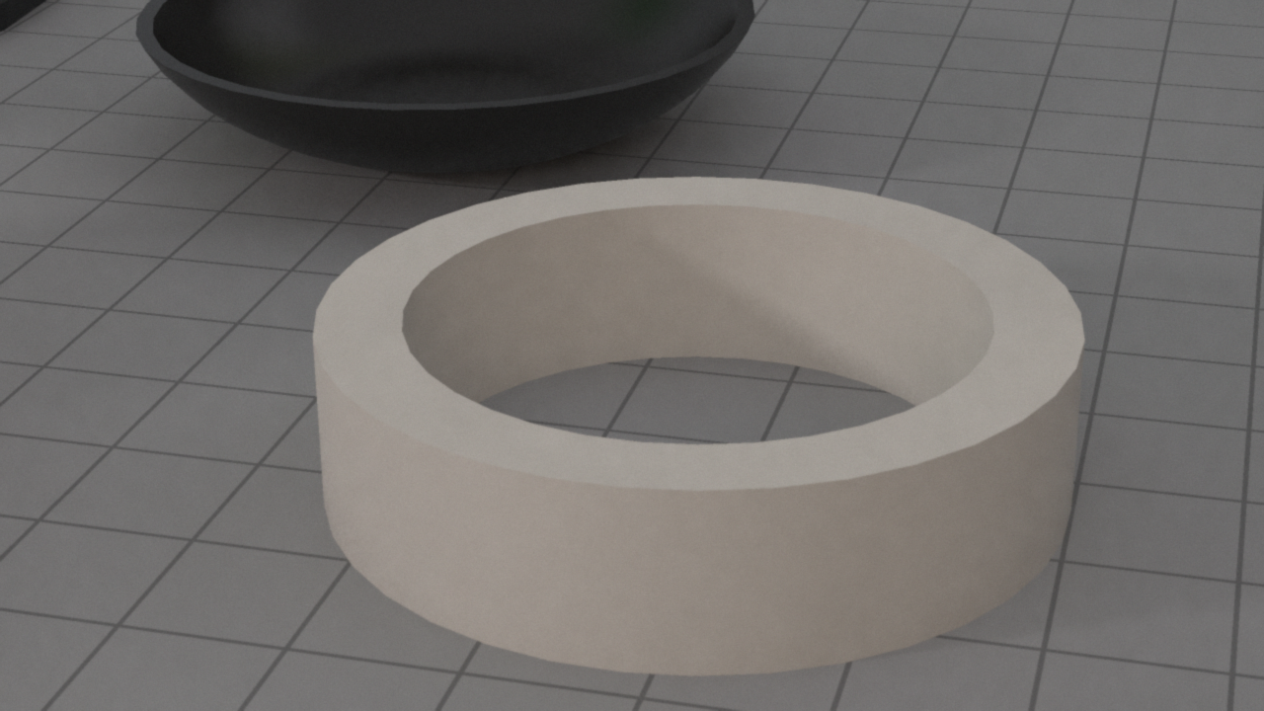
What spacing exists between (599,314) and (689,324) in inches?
0.53

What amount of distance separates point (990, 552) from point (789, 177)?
0.490 feet

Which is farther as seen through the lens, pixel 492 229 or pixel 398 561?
pixel 492 229

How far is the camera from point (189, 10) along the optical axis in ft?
1.483

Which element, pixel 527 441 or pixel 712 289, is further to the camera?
pixel 712 289

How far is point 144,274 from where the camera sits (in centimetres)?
38.5

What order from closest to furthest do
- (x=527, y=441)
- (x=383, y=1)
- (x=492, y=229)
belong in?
(x=527, y=441), (x=492, y=229), (x=383, y=1)

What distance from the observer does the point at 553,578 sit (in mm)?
274

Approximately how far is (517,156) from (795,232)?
0.259 feet

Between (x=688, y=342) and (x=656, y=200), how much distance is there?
2.2 cm

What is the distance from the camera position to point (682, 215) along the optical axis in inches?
13.59

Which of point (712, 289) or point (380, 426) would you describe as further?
point (712, 289)

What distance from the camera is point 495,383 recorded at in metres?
0.343

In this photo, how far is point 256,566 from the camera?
0.981 ft

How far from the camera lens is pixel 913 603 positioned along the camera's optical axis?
279 mm

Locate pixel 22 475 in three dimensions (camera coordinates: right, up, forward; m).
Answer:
(-0.082, -0.016, 0.322)

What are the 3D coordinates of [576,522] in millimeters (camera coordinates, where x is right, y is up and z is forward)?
(-6, -19, 270)

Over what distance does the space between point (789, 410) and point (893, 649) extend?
64 millimetres

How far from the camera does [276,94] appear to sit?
396 mm

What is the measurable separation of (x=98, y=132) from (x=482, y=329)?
13.9 centimetres

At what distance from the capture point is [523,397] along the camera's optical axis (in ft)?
1.123

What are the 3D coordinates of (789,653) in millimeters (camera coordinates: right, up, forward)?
(18, -34, 275)

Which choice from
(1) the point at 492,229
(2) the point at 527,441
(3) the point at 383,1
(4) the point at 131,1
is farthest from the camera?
(4) the point at 131,1
